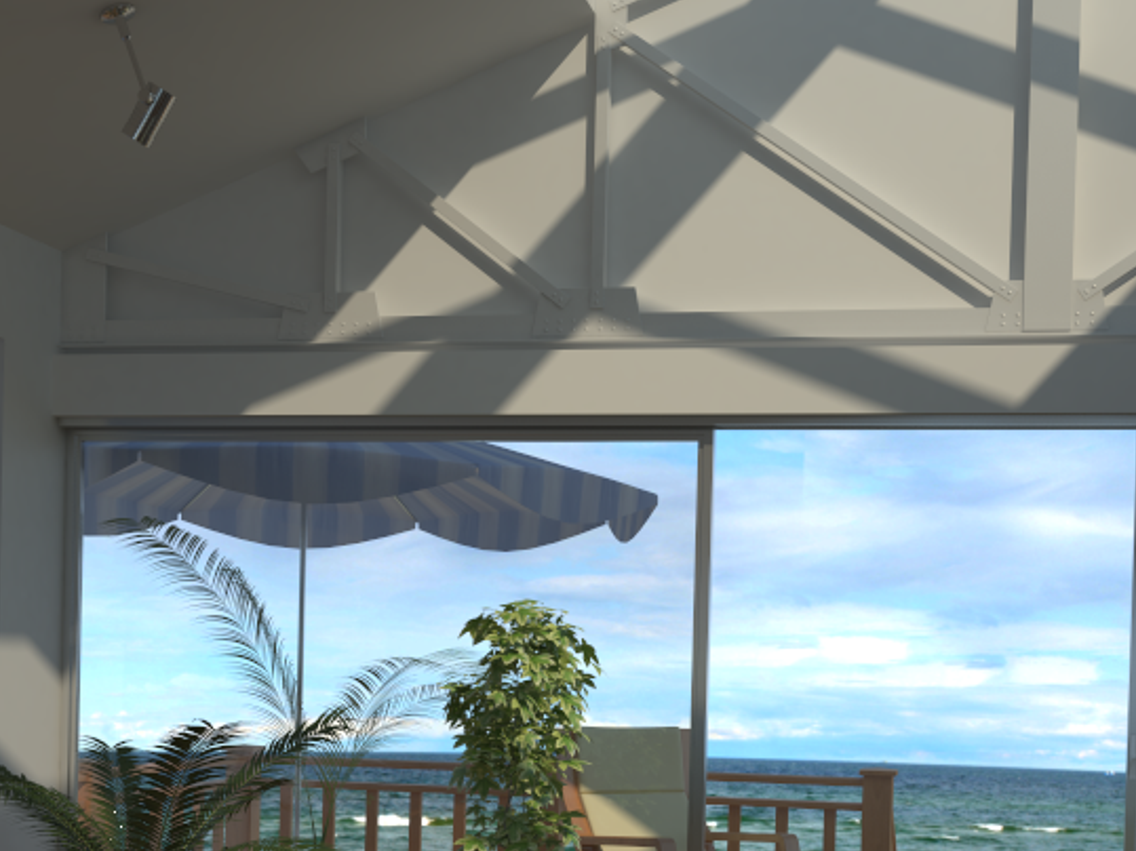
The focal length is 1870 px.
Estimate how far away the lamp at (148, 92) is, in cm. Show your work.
Opposite edges: (119, 2), (148, 146)
Real size: about 38.0 cm
Apparent size = sqrt((148 - 119)^2 + (146 - 2)^2) = 147 px
Depth = focal length * real size / apparent size = 1870 * 38.0 / 147 = 483.4 cm
